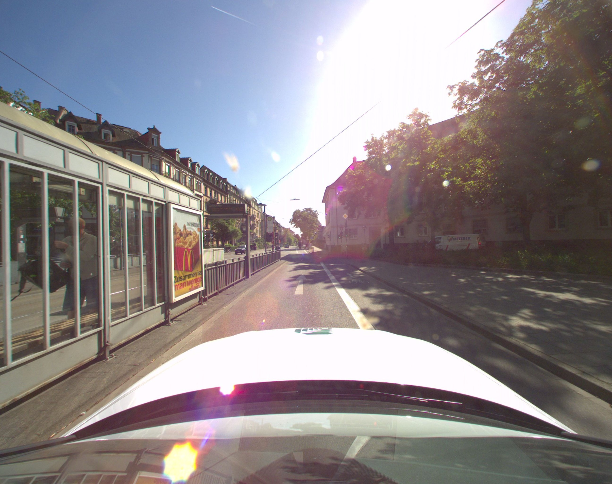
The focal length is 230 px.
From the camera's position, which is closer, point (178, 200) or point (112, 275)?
point (112, 275)

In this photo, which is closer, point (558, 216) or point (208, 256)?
point (208, 256)

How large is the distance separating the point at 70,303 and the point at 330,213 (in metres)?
34.4

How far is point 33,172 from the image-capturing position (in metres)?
2.27

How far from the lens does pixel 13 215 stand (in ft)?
6.77

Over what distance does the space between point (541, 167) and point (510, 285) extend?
157 inches

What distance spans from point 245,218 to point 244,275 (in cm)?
243

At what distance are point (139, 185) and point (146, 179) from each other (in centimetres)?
21

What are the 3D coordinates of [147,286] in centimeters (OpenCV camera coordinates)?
(-273, 75, 384)

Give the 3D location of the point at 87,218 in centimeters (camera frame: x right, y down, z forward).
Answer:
(-273, -27, 281)

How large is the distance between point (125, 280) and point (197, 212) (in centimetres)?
241

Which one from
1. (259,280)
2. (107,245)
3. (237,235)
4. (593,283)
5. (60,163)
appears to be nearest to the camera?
(60,163)

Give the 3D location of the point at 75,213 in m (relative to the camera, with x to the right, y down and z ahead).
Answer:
(-2.69, -0.31, 2.62)

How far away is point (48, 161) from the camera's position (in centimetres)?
236

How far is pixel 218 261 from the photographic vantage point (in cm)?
676

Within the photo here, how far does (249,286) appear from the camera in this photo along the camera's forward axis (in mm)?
8097

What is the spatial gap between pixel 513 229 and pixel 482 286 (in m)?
24.3

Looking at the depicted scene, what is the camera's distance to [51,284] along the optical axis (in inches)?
93.1

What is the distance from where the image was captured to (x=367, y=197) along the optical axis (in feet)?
102

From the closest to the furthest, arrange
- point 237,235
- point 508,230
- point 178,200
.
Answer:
point 178,200 < point 508,230 < point 237,235

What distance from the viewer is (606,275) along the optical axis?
637cm

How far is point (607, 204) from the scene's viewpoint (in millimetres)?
18899

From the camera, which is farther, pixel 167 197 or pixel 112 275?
pixel 167 197
